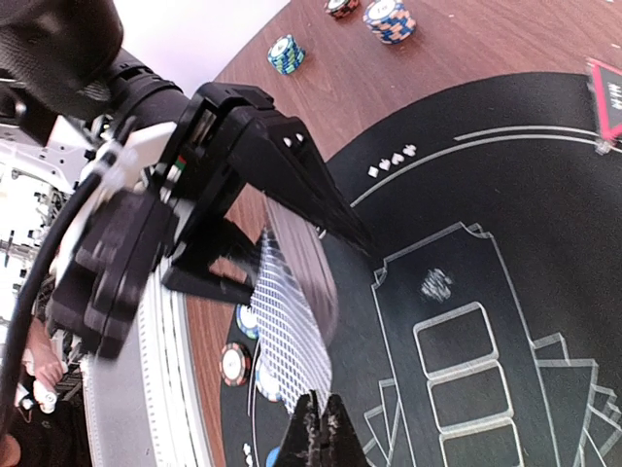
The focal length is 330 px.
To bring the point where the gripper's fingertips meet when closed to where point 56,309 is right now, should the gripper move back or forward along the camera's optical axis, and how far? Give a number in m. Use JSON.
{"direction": "back", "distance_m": 0.028}

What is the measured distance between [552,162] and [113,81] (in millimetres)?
248

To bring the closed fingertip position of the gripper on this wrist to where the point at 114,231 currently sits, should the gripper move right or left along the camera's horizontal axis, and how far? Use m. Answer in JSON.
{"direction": "left", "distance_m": 0.058}

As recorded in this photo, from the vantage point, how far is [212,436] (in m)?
0.287

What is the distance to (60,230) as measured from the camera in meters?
0.068

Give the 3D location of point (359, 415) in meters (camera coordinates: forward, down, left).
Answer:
(0.198, 0.125, -0.029)

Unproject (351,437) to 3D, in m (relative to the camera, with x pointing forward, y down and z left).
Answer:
(0.066, 0.048, -0.008)

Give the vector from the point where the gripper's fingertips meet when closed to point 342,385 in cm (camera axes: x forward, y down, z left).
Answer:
(12.0, 5.3, -1.7)

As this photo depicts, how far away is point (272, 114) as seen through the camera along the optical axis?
0.474 ft

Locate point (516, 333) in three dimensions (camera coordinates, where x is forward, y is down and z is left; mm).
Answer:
(153, 56, -110)

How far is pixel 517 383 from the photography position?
14.4 centimetres

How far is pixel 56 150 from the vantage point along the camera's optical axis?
1.084 feet

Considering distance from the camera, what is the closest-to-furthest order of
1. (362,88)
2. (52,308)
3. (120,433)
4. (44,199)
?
1. (52,308)
2. (362,88)
3. (120,433)
4. (44,199)

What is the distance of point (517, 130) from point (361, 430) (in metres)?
0.222

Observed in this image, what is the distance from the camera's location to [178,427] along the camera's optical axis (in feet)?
1.073

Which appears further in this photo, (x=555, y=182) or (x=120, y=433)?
(x=120, y=433)

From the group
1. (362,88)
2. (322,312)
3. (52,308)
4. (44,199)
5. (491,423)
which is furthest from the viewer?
(44,199)

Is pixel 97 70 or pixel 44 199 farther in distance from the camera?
pixel 44 199

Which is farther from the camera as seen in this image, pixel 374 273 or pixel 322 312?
pixel 374 273

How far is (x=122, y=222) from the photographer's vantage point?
8.5 cm

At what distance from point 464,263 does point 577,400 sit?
107 mm

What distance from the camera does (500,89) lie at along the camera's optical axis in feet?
0.626

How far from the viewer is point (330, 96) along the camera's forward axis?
301 mm

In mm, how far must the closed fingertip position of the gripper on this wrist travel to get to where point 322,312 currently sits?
33

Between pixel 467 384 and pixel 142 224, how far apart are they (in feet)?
0.592

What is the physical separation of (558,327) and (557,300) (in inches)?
0.58

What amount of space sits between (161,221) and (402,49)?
261 millimetres
